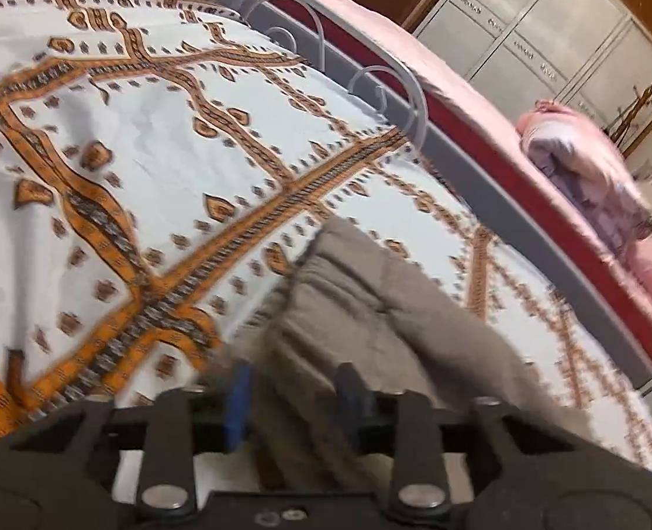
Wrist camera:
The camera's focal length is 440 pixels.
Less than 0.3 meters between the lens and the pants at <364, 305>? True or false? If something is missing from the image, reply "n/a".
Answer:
true
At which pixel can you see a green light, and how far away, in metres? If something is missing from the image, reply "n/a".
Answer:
n/a
